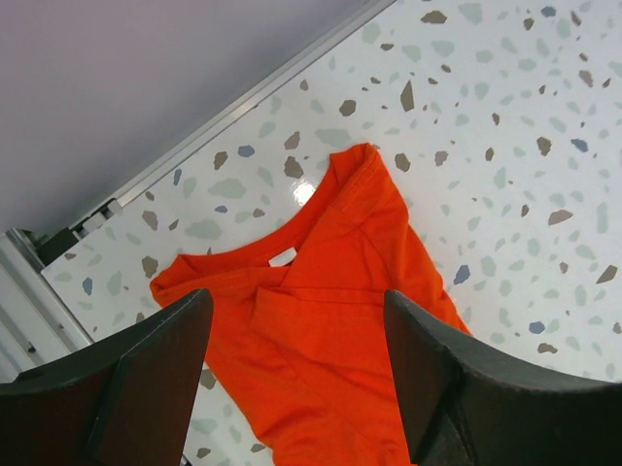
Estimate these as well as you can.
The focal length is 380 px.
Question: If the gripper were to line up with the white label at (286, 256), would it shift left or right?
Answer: I'd say left.

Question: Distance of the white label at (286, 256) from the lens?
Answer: The white label at (286, 256) sits about 340 millimetres away.

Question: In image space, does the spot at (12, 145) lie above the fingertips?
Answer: Yes.

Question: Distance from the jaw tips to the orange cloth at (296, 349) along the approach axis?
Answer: The orange cloth at (296, 349): 65 millimetres.

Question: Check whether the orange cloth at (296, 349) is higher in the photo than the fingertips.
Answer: No.

